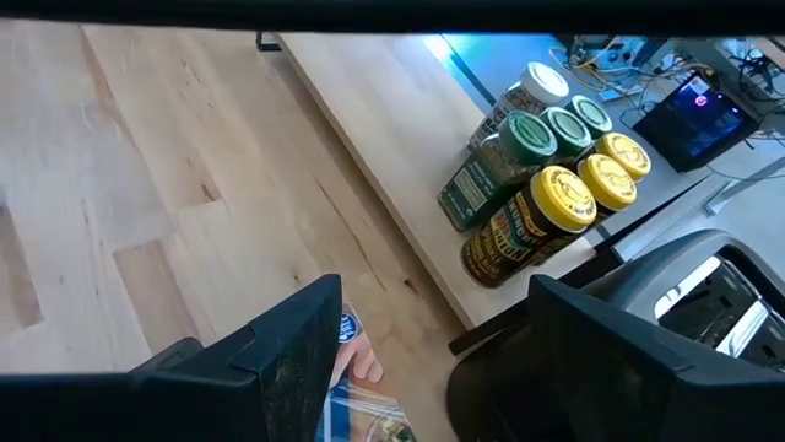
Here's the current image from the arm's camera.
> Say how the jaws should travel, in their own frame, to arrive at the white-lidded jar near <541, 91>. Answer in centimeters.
right: 11.4 cm, then up: 4.2 cm, then forward: 27.3 cm
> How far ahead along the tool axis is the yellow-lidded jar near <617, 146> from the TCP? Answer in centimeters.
about 24.6 cm
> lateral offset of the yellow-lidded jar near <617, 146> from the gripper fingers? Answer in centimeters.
right: 17.7 cm
